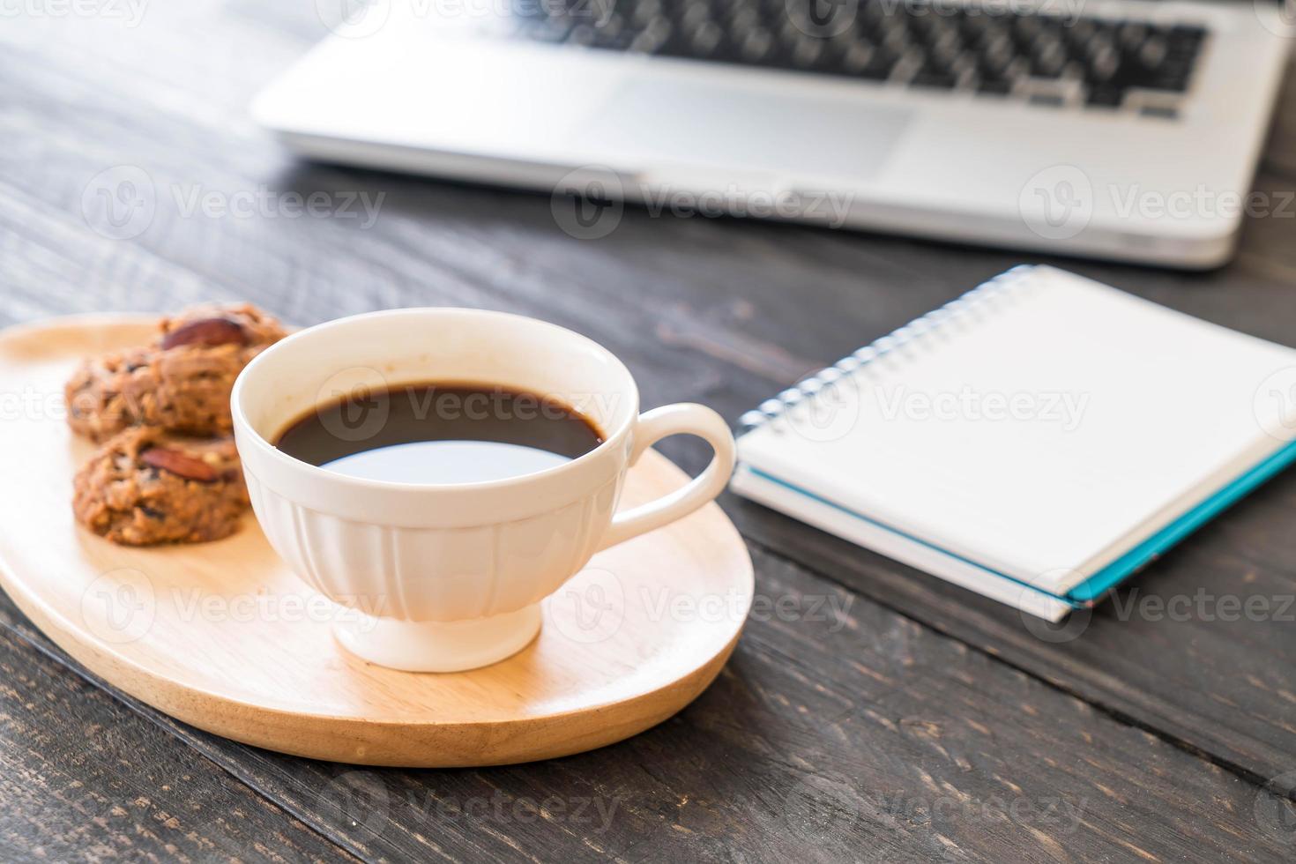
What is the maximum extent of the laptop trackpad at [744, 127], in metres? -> Probably 0.113 metres.
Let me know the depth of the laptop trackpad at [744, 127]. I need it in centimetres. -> Maybe 74.9 centimetres.
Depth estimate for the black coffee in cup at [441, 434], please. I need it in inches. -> Approximately 19.2 inches.
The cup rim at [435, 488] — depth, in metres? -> It's about 0.438 metres away.
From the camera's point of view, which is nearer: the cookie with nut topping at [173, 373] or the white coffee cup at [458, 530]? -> The white coffee cup is the nearer one.
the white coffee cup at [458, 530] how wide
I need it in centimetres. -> roughly 10.7 centimetres
